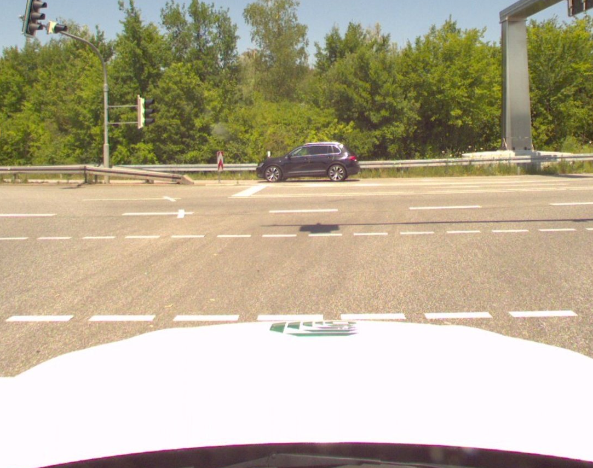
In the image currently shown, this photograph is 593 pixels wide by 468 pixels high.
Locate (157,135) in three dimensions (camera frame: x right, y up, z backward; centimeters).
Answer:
(-787, 552, -2986)

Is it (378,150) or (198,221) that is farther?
(378,150)

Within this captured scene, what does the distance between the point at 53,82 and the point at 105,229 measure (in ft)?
93.4

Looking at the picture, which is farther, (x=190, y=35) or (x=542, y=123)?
(x=190, y=35)

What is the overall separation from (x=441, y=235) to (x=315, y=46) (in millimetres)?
25475

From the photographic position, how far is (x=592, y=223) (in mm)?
8310

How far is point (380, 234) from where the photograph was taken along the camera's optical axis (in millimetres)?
7991

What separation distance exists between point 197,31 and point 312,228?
27089 mm

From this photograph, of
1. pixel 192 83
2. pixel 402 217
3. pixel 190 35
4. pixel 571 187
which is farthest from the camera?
pixel 190 35

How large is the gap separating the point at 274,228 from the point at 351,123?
727 inches

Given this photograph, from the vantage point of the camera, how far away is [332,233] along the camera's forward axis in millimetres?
8237

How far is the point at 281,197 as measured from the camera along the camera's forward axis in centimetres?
1436

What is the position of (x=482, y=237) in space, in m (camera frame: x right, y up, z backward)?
(2.61, -0.03, -7.59)

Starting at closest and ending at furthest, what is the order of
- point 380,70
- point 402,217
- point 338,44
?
point 402,217
point 380,70
point 338,44

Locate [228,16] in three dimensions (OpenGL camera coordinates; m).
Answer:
(-4.67, 14.52, -34.24)

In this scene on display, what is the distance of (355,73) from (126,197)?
15.4 meters

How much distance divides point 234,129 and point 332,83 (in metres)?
5.77

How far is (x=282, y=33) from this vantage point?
1435 inches

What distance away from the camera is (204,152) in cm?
2820

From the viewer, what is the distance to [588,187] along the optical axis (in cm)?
1507

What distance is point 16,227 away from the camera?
32.3ft

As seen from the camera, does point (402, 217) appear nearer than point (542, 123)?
Yes

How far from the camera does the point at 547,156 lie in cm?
2394
